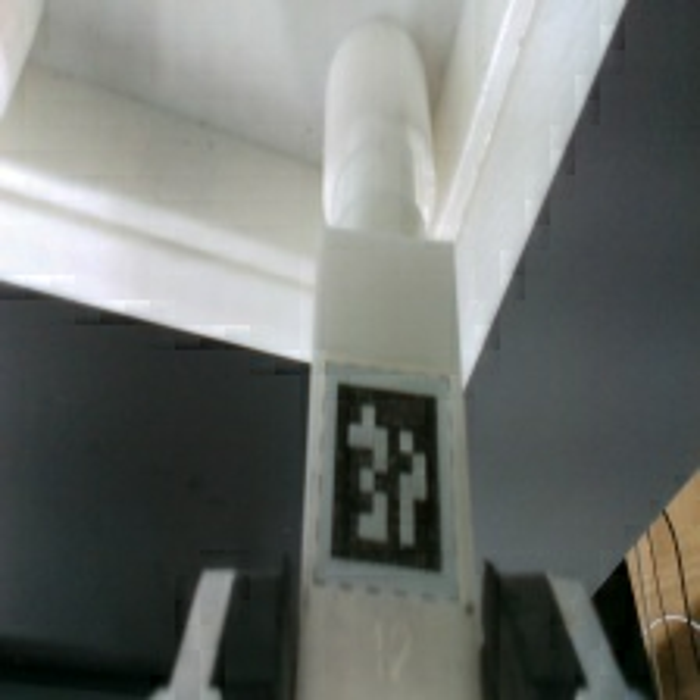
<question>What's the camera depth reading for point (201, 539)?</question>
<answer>Approx. 30.1 cm</answer>
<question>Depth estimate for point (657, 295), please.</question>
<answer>Approx. 21.0 cm</answer>
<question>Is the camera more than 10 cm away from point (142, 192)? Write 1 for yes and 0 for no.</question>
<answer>1</answer>
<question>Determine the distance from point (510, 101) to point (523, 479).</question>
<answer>Approx. 17.2 cm</answer>
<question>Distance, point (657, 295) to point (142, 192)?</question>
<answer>Approx. 20.2 cm</answer>
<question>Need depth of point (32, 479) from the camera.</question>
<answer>Approx. 26.9 cm</answer>
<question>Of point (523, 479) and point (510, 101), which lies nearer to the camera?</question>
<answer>Point (510, 101)</answer>
